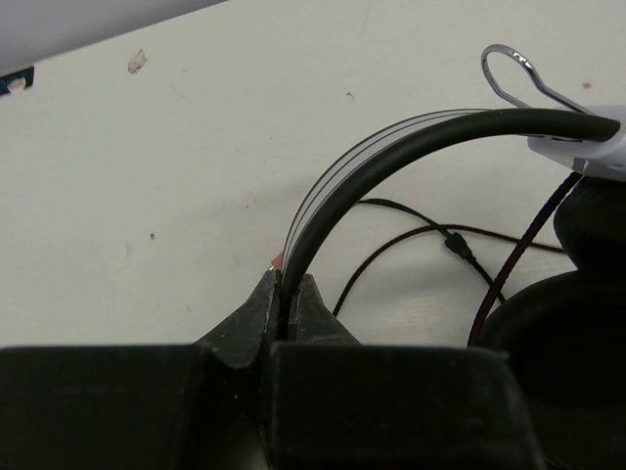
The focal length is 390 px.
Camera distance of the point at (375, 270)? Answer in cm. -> ~33.3 centimetres
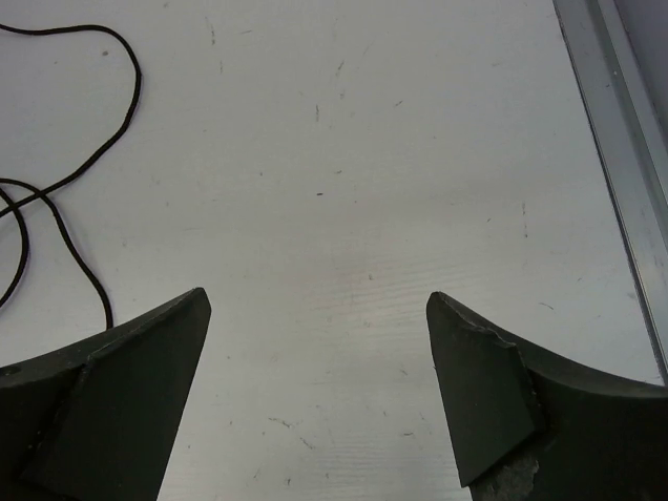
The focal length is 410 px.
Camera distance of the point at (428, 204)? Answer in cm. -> ~28.7 centimetres
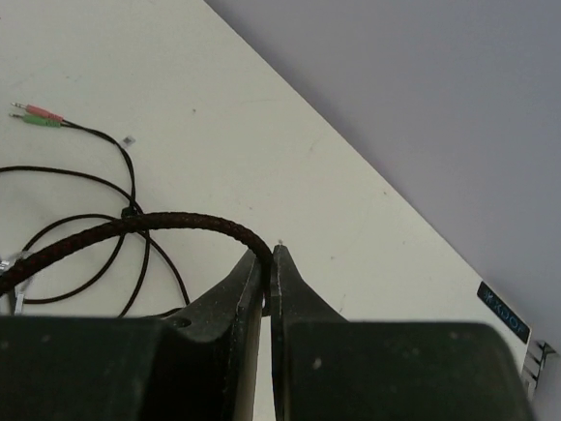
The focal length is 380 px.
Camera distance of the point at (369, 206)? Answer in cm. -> ~55.8 centimetres
